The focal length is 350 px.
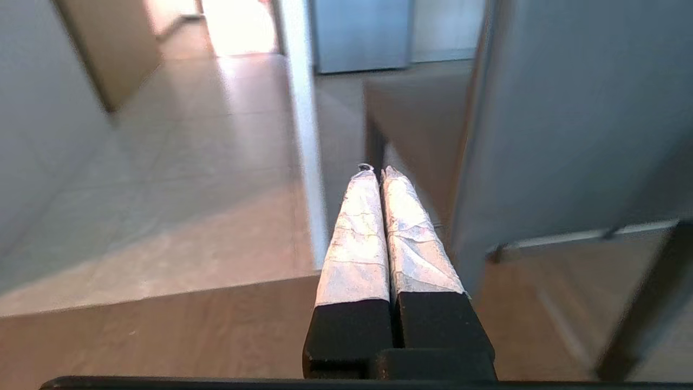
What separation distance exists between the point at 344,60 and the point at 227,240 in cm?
167.8

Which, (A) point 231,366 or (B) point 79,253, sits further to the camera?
(B) point 79,253

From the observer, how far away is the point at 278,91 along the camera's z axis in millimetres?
2226

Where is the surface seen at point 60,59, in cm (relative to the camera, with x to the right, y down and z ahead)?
(-124.4, -60.6, 149.3)

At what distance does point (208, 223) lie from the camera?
122.6 cm

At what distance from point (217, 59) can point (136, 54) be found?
63.9cm

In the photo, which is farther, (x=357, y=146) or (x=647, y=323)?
(x=357, y=146)

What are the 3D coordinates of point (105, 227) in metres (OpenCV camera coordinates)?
(-0.854, 0.095, 1.223)

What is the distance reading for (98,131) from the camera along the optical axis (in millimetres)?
1706

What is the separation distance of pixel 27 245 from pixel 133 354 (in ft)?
2.20

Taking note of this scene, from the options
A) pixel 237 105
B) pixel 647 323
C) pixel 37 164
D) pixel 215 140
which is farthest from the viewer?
pixel 237 105

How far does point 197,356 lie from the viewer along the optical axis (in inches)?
33.20

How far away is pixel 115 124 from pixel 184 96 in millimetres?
458

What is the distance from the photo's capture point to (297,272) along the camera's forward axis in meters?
1.04

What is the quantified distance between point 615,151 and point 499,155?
114mm

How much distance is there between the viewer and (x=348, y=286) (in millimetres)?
83

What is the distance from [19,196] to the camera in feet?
3.98

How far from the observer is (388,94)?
0.64 metres

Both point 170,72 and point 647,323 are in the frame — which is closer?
point 647,323

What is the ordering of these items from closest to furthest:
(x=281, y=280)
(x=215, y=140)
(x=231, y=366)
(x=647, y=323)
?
(x=647, y=323) → (x=231, y=366) → (x=281, y=280) → (x=215, y=140)

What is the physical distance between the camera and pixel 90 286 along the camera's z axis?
1.02 metres

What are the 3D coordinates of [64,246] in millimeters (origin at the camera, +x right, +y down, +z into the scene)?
(-943, 152, 1151)

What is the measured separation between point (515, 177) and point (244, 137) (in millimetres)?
1604
